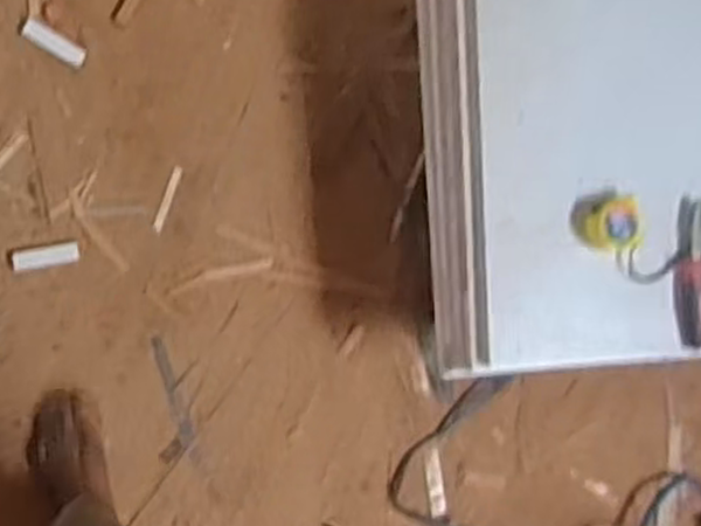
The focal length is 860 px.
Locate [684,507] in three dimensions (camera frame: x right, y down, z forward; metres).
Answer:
(0.555, 0.417, 1.544)

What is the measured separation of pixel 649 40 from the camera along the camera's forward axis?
1.236 meters

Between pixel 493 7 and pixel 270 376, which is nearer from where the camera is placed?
pixel 493 7

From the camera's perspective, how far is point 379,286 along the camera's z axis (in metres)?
1.416

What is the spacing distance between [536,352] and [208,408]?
19.56 inches

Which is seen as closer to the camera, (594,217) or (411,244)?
(594,217)

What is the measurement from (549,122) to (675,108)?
22.2 cm

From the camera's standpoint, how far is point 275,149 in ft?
4.539

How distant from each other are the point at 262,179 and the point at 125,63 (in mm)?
279

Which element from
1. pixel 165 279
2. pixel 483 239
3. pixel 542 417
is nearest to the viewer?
pixel 483 239

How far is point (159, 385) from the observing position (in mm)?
1305

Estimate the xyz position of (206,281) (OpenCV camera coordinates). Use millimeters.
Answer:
(-227, 28, 1342)

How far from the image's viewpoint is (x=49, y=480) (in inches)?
48.18

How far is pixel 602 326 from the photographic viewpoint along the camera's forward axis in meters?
1.218

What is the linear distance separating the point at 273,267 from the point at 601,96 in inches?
20.51

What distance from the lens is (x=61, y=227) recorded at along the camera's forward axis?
1293 mm

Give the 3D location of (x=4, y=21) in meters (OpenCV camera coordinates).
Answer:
(-0.525, -0.368, 1.276)

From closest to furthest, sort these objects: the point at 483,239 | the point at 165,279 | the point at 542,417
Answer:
the point at 483,239, the point at 165,279, the point at 542,417

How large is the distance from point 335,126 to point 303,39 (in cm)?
14.8

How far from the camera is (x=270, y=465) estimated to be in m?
1.350

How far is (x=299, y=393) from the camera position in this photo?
1375mm

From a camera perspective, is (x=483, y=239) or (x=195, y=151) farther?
(x=195, y=151)

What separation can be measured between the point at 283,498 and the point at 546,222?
574 mm
